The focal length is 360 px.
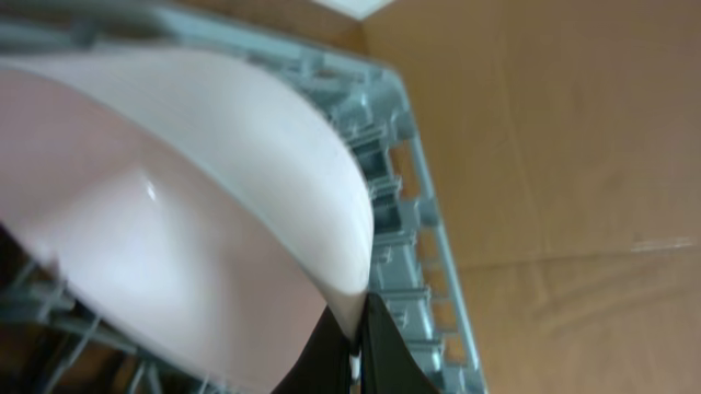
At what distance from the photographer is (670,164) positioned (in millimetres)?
384

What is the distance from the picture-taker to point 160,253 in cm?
14.4

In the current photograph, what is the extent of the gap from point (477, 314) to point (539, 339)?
0.280ft

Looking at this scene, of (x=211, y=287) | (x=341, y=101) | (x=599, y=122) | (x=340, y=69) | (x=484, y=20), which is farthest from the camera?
(x=484, y=20)

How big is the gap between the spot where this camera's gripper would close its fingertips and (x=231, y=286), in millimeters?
68

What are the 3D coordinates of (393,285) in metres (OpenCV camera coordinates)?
(0.052, 0.100, 0.396)

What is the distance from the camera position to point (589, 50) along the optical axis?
0.403m

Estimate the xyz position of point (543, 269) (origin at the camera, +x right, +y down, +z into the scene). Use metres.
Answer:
(0.261, 0.099, 0.468)

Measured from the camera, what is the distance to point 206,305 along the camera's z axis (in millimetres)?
146

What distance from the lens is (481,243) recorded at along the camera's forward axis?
1.655 feet

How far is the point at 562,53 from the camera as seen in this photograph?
0.417 metres

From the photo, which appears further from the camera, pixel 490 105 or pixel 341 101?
pixel 490 105

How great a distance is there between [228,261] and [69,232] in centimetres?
5.8

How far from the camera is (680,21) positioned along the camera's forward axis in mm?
363

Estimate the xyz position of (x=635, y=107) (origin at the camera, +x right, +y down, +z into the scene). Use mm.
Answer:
(320, -97, 390)

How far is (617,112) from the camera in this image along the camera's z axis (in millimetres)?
399

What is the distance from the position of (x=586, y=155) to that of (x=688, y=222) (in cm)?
12.2

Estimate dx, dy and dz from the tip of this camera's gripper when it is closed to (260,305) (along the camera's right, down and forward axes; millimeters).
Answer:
(-34, 9, 46)

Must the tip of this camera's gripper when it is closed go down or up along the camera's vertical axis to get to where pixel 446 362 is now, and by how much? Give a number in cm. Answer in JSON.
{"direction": "down", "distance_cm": 15.0}

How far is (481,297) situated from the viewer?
518 millimetres

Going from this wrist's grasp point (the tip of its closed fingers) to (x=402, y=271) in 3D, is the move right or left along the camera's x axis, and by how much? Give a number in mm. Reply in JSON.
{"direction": "right", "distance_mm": 61}

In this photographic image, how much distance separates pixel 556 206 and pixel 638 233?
88mm

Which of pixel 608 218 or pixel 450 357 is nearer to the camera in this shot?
pixel 450 357

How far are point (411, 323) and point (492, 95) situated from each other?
1.003ft

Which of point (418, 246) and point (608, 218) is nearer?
point (418, 246)

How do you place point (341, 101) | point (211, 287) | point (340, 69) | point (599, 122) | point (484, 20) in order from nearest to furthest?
point (211, 287)
point (340, 69)
point (341, 101)
point (599, 122)
point (484, 20)
